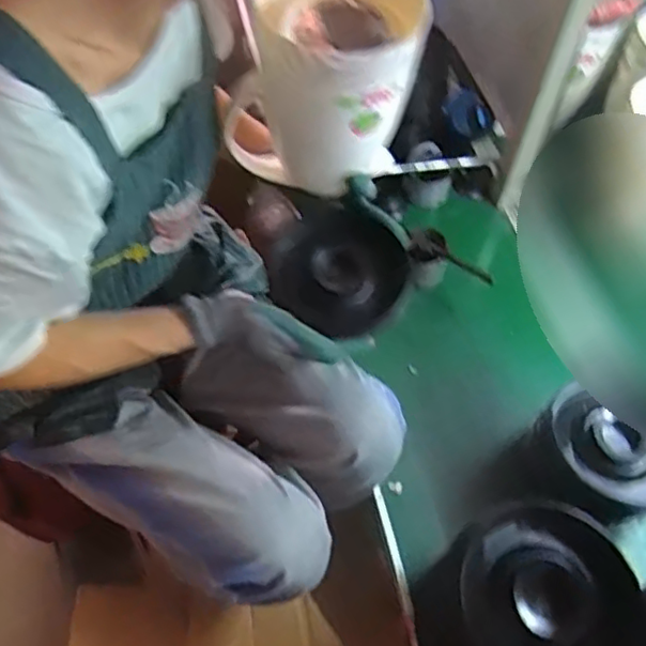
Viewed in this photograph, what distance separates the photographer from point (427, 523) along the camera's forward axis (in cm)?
76.8

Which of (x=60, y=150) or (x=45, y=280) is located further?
(x=45, y=280)

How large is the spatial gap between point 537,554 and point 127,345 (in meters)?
0.418

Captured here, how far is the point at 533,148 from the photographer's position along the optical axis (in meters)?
0.977

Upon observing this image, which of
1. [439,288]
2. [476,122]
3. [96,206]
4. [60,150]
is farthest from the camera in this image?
[476,122]

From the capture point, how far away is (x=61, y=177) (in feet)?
1.535

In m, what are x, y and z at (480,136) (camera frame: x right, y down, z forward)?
(0.274, -0.324, 1.138)

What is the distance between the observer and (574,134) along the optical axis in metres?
1.165

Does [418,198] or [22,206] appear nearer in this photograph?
[22,206]

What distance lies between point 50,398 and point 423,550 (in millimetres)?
451

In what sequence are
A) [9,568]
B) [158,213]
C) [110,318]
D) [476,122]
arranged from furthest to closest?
[9,568] > [476,122] > [158,213] > [110,318]

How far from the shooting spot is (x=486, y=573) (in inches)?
22.49

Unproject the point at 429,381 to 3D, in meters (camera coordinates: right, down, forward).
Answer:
(0.145, 0.080, 0.896)

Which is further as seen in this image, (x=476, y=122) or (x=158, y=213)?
(x=476, y=122)

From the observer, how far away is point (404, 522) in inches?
30.38

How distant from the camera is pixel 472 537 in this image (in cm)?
58.4

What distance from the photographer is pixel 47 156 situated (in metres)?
0.452

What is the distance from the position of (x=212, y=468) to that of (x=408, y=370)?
0.348 meters

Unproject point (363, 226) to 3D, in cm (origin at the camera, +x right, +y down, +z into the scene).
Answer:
(4.6, -11.1, 75.2)

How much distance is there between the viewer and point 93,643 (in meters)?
0.731

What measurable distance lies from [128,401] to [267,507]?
0.706ft

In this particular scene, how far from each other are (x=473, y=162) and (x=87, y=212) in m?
0.711

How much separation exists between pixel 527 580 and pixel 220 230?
0.591 m
